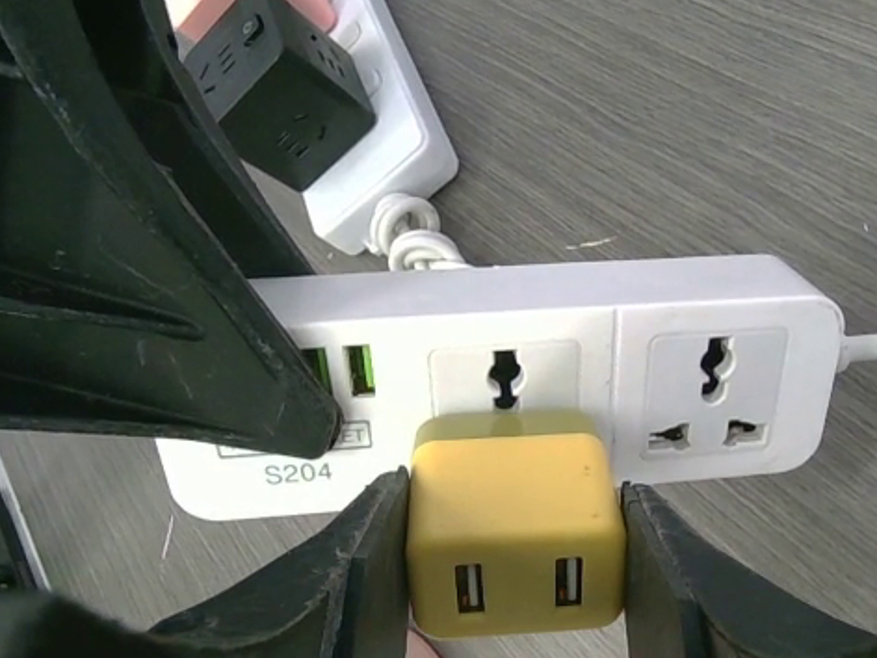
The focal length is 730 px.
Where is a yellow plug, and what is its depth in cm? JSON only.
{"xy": [517, 530], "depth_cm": 12.7}
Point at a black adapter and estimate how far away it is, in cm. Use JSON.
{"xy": [281, 86], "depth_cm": 32.2}
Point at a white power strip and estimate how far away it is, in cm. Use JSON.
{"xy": [697, 363], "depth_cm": 16.6}
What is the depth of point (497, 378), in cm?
16.1
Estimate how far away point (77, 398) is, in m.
0.139
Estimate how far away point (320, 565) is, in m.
0.095
